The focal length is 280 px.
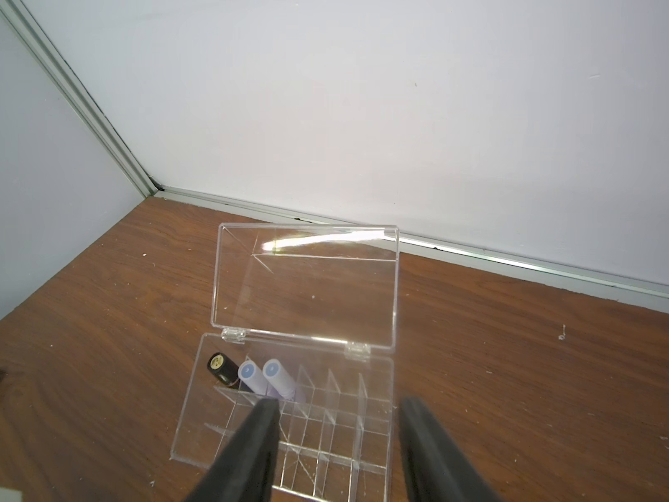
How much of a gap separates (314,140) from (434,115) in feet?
0.534

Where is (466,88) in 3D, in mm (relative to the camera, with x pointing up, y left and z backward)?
(148, -127, -277)

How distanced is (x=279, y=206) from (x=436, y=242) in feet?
0.939

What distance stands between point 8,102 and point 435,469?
749mm

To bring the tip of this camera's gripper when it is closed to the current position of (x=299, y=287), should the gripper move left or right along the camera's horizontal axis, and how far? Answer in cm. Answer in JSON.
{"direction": "left", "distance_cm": 5.0}

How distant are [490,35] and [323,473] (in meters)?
0.394

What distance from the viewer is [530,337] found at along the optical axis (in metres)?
0.319

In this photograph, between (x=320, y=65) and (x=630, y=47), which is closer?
(x=630, y=47)

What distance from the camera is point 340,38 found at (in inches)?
11.47

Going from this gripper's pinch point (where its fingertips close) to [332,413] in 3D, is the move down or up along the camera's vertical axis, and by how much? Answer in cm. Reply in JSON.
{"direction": "down", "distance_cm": 10.9}

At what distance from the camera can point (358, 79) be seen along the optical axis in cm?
31.2

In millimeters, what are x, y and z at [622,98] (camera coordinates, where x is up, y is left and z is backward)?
(116, -233, -234)

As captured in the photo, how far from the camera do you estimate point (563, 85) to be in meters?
0.244

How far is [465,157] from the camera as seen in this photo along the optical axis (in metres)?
0.323

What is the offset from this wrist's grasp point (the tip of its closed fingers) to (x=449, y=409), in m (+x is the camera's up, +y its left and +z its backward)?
(-0.097, -0.117, -0.190)

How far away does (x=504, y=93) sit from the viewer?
0.266 metres

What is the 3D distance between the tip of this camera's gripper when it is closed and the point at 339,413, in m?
0.227

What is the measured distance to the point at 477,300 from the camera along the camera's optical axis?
14.09 inches

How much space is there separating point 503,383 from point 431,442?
280 millimetres

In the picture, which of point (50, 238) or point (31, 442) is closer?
point (31, 442)

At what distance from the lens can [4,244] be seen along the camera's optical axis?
487 millimetres

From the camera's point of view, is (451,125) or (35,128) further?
(35,128)

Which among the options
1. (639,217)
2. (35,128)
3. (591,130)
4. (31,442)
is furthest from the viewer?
(35,128)

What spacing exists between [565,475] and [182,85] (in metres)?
0.623

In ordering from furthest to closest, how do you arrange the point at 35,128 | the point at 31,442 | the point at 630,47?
the point at 35,128 → the point at 31,442 → the point at 630,47

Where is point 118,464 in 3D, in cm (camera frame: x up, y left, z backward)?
(-21.8, 23.9, -29.8)

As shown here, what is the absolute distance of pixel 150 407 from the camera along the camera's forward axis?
0.335m
